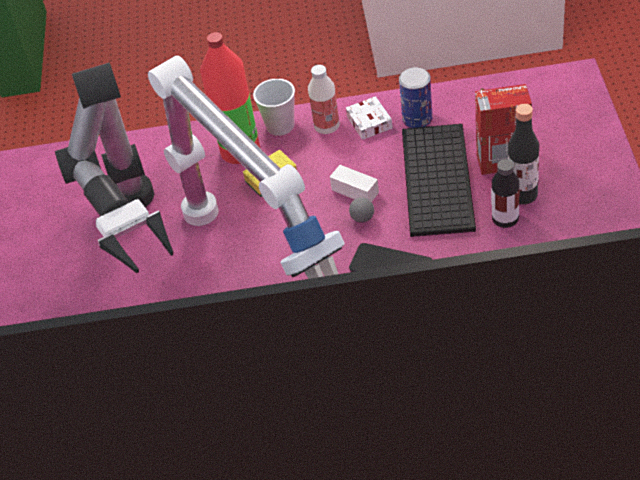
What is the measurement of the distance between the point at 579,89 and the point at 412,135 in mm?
386

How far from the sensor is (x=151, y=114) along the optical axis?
3.865 meters

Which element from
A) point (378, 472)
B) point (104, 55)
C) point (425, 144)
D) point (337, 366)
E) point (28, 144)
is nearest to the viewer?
point (337, 366)

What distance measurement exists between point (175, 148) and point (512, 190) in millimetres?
651

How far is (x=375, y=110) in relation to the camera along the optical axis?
258.3cm

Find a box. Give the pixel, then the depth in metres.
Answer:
(496, 123), 2.354 metres

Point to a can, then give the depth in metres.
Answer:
(415,97), 2.499 metres

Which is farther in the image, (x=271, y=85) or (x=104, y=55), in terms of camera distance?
(x=104, y=55)

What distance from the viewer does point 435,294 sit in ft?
6.442

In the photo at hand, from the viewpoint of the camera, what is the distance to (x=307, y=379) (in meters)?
2.103

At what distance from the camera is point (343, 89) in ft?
12.593

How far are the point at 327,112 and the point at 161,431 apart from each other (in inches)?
30.89

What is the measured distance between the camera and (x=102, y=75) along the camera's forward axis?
2.171m

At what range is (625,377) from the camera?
7.226 feet

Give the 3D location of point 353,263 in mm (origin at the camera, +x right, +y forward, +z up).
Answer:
(65, 2332, -46)

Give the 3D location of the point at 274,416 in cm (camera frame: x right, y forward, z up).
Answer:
(-8.3, 217.8, -32.1)

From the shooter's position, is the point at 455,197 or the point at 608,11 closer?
the point at 455,197

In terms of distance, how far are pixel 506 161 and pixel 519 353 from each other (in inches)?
15.09

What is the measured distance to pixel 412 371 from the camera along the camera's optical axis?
211.8cm
